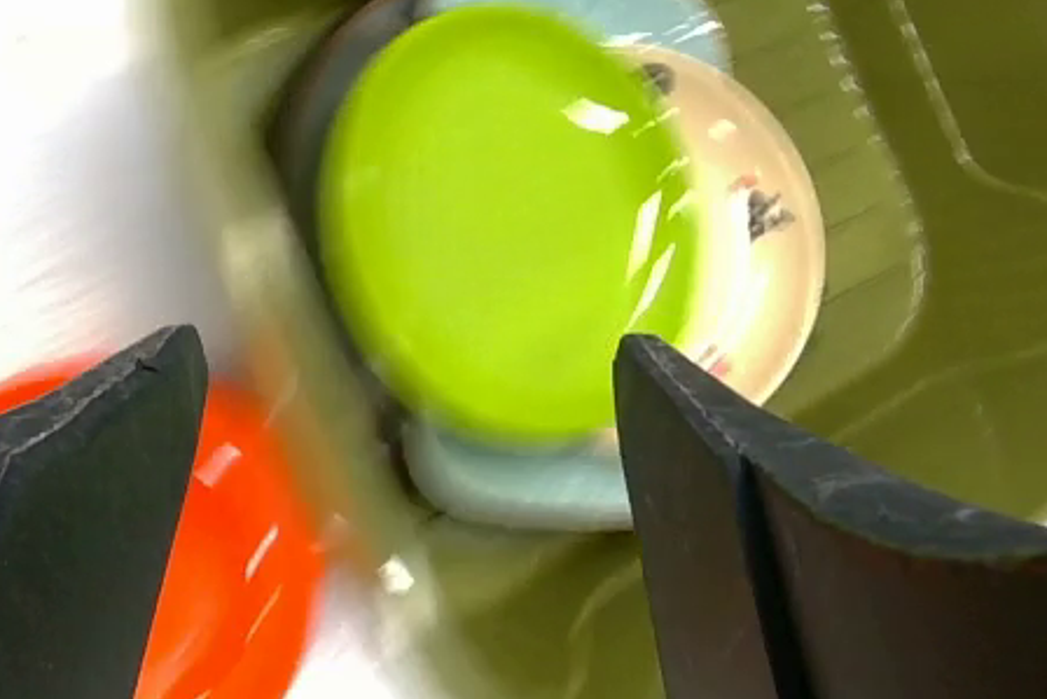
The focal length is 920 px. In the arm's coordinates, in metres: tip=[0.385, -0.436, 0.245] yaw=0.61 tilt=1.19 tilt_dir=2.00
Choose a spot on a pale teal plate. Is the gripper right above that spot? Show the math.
Pale teal plate: at (515, 473)
Going straight down, the gripper lands at: (295, 395)
Gap right in the image ~ 0.102 m
Gap up in the image ~ -0.014 m
Image right, in the arm's axes = (cos(yaw), sin(yaw)) = (cos(0.61), sin(0.61)) = (0.820, 0.573)
Image up, in the arm's axes = (-sin(yaw), cos(yaw)) = (-0.573, 0.820)
Move = gap right * image right + gap up * image up = 0.102 * (0.820, 0.573) + (-0.014) * (-0.573, 0.820) = (0.092, 0.047) m
New position = tip + move = (0.385, -0.436) + (0.092, 0.047) = (0.477, -0.389) m
Distance to move = sqrt(0.092**2 + 0.047**2) = 0.103 m
Lined up (within 0.02 m)? 0.103 >= 0.02, so no
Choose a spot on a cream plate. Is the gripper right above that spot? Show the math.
Cream plate: at (751, 227)
Going straight down, the gripper lands at: (295, 395)
Gap right in the image ~ 0.187 m
Gap up in the image ~ 0.076 m
Image right, in the arm's axes = (cos(yaw), sin(yaw)) = (cos(0.61), sin(0.61)) = (0.820, 0.573)
Image up, in the arm's axes = (-sin(yaw), cos(yaw)) = (-0.573, 0.820)
Move = gap right * image right + gap up * image up = 0.187 * (0.820, 0.573) + 0.076 * (-0.573, 0.820) = (0.110, 0.169) m
New position = tip + move = (0.385, -0.436) + (0.110, 0.169) = (0.495, -0.267) m
Distance to move = sqrt(0.110**2 + 0.169**2) = 0.202 m
Lined up (within 0.02 m)? 0.202 >= 0.02, so no
